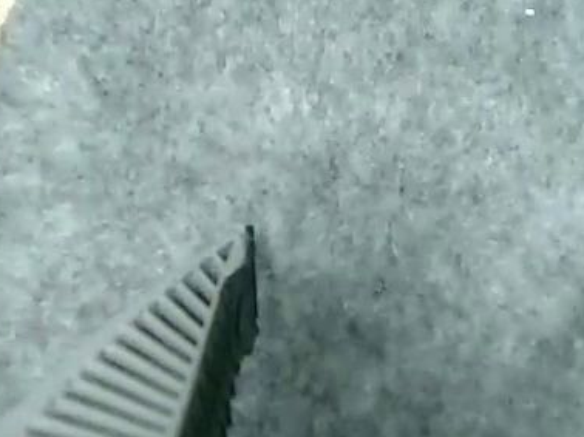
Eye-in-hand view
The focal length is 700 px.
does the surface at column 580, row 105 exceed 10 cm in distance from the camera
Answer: yes
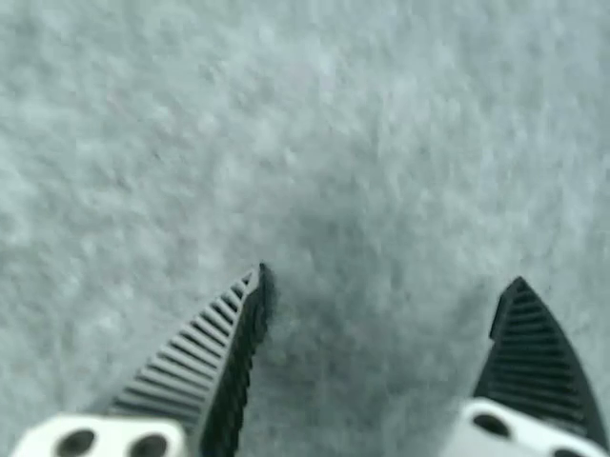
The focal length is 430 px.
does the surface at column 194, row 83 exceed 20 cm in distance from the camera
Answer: no
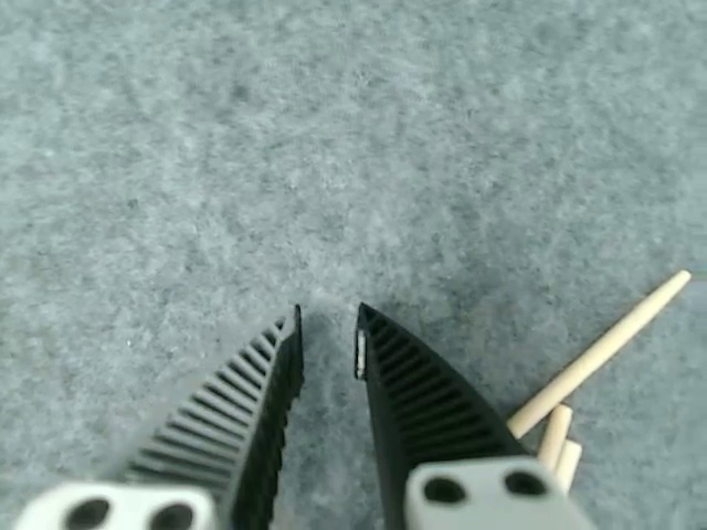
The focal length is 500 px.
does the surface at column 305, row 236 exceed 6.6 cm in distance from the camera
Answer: yes
